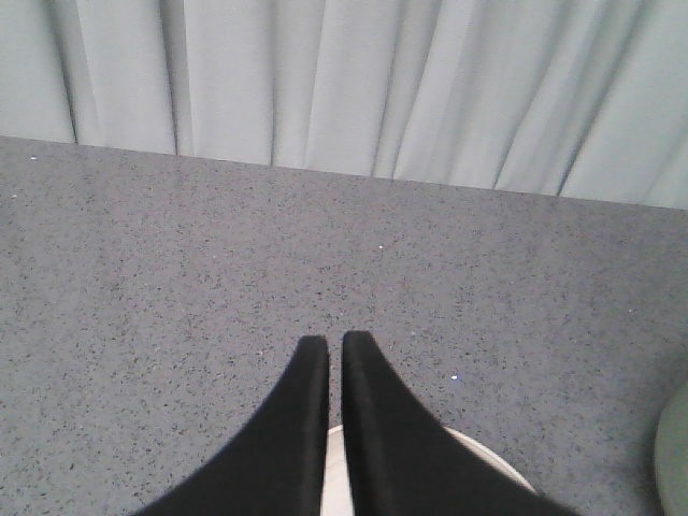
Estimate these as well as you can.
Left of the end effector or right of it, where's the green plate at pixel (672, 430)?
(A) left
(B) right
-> (B) right
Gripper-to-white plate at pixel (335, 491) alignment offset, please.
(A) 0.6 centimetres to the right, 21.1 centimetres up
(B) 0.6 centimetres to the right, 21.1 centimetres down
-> (B) 0.6 centimetres to the right, 21.1 centimetres down
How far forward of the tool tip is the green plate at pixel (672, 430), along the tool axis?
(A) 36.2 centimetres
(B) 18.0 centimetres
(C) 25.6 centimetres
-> (B) 18.0 centimetres
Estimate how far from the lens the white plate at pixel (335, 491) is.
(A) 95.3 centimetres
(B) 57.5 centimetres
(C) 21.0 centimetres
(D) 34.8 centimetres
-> (D) 34.8 centimetres
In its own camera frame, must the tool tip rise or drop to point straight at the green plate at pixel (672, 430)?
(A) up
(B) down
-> (B) down
